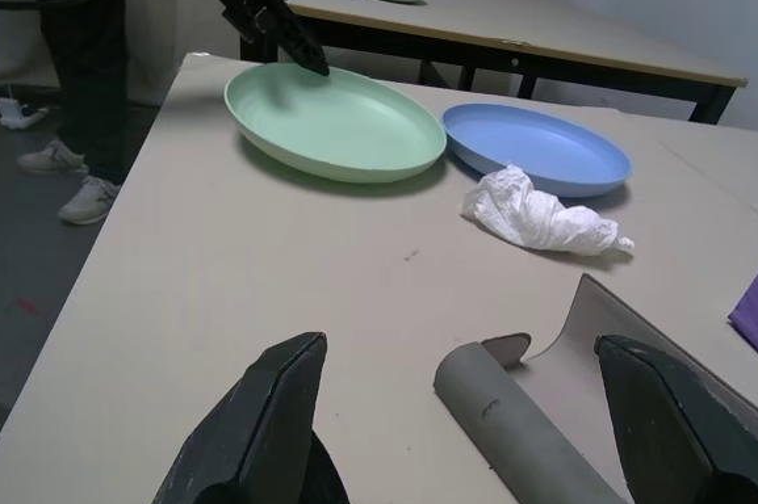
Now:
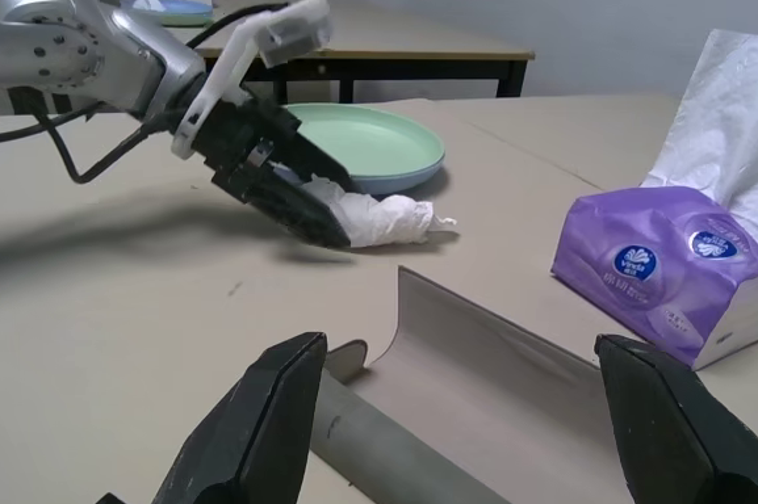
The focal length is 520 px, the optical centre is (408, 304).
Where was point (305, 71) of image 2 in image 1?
[496, 60]
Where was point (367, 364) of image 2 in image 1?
[524, 358]
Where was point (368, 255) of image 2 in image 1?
[542, 256]
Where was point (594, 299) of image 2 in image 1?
out of view
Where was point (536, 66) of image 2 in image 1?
[744, 94]
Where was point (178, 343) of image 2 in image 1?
[356, 292]
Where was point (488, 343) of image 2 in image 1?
hidden
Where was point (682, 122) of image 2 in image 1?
out of view
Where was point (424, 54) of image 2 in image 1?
[623, 64]
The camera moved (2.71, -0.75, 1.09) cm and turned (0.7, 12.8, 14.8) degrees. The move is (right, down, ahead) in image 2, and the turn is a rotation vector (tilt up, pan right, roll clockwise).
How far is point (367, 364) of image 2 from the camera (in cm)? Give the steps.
Match in image 1: (524, 358)
Lens distortion: small
With the camera's turn undone = (524, 358) rotated by (-0.7, -12.8, -14.8) degrees = (418, 347)
Shift in x = 418 - 367 = 51 px
Pixels from centre = 418 - 408 = 10 px
Depth = (focal length · move right - pixels from centre · move ahead) / shift = (520 · 2.71 - 10 · 1.09) / 51 = (1409.2 - 10.9) / 51 = 1398.3 / 51 = 27.4 cm
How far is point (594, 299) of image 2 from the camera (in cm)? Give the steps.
Match in image 1: out of view, so can't triangulate
Estimated depth ≈ 34.7 cm
